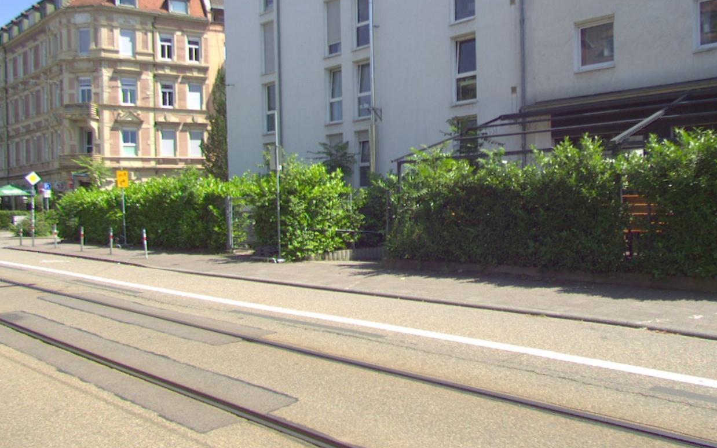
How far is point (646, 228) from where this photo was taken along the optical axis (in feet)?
32.3

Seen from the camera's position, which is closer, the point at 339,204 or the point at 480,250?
the point at 480,250

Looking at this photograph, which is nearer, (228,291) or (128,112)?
(228,291)

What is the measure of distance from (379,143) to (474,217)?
403 inches

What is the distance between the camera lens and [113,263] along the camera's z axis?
18.7m

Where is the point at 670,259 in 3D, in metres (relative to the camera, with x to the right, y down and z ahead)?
(5.09, 0.57, 9.16)

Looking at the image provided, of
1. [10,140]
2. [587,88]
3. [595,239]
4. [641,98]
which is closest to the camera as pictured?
[595,239]

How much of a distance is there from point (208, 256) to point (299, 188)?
15.6 feet

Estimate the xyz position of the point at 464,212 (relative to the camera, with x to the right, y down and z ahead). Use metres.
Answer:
(2.27, -0.23, 12.14)

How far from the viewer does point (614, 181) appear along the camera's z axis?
9890 millimetres

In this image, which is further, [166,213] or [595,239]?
[166,213]

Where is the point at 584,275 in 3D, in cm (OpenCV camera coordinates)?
(414, 91, 1037)

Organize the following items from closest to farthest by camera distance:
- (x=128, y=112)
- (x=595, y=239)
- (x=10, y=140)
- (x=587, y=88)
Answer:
1. (x=595, y=239)
2. (x=587, y=88)
3. (x=128, y=112)
4. (x=10, y=140)

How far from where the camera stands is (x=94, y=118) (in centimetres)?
4229

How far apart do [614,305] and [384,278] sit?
5204mm

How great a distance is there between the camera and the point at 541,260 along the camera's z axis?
1093 centimetres

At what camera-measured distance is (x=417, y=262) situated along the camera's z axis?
519 inches

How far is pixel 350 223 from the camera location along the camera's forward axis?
1765cm

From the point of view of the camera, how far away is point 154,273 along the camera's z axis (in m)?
16.3

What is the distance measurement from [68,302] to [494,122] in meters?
13.0

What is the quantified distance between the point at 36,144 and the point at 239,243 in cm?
3676

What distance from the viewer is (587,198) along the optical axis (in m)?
9.85

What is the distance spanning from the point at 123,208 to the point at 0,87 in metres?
40.4
